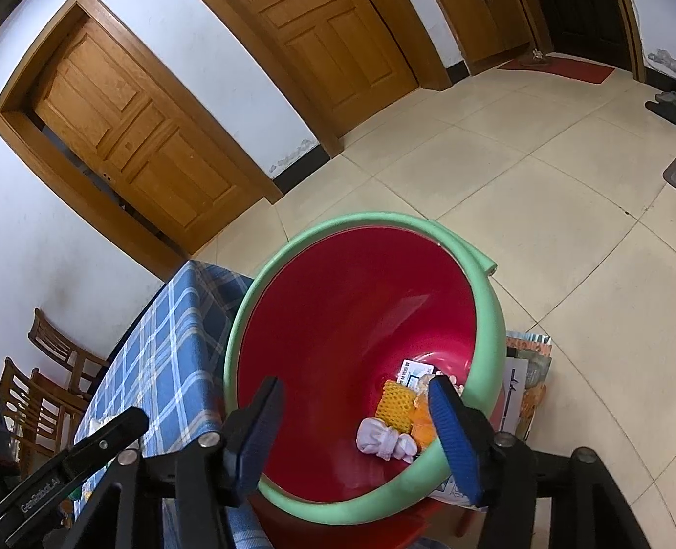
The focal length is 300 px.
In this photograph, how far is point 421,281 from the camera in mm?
300

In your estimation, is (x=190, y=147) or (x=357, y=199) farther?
(x=190, y=147)

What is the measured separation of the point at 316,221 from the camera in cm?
138.3

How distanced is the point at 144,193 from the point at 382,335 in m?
2.02

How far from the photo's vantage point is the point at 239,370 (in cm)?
27.0

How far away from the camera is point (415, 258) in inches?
10.35

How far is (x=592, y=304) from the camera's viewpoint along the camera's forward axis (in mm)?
524

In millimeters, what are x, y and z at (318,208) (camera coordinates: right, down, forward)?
(-96, -320, 1441)

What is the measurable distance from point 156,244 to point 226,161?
749 millimetres

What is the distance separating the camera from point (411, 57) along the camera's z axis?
160.8 cm

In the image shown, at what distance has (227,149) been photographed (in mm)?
1497

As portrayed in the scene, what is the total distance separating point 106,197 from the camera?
150.2 cm

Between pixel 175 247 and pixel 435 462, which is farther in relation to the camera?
pixel 175 247

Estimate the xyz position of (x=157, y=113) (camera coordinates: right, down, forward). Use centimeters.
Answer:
(-109.6, -100.0, 138.6)

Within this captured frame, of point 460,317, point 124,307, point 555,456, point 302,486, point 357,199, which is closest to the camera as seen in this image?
point 555,456

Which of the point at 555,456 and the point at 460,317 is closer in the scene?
the point at 555,456

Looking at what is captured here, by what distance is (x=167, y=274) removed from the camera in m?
1.80

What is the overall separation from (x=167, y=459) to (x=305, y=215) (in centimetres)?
145.7

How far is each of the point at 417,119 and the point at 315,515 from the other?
70.21 inches

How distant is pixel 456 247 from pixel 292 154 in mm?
1654

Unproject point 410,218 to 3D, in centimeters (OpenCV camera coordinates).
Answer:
(5.6, -4.4, 22.5)

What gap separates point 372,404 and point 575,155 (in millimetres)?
1117

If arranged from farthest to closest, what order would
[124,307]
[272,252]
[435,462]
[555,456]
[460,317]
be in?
[124,307] → [272,252] → [460,317] → [435,462] → [555,456]
